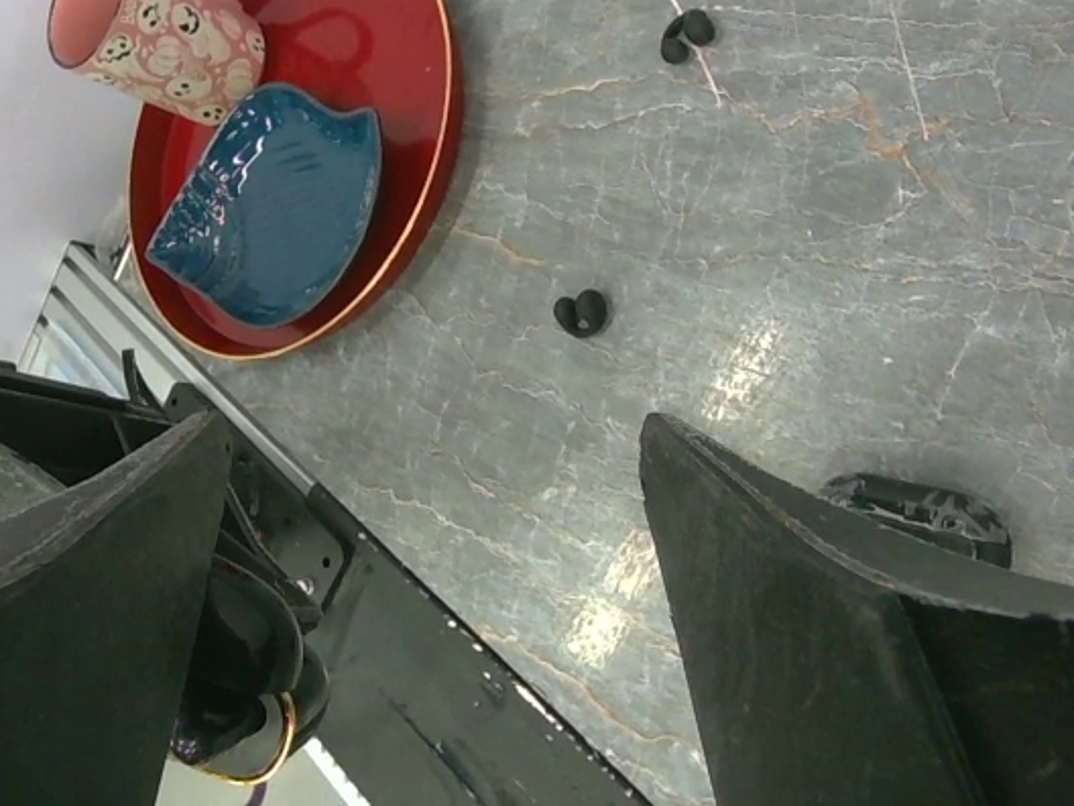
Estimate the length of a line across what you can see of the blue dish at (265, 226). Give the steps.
Real size ≈ 14.7 cm
Opposite edges: (217, 304), (336, 112)
Size in pixels = √((336 − 217)² + (304 − 112)²) = 226 px
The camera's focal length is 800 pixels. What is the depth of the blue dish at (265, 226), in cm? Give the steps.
Depth = focal length × real size ÷ size in pixels = 800 × 14.7 ÷ 226 = 52.0 cm
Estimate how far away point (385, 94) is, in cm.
49.9
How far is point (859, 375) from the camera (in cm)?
32.6
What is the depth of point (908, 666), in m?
0.064
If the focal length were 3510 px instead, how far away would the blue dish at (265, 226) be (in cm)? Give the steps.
Depth = focal length × real size ÷ size in pixels = 3510 × 14.7 ÷ 226 = 228.3 cm
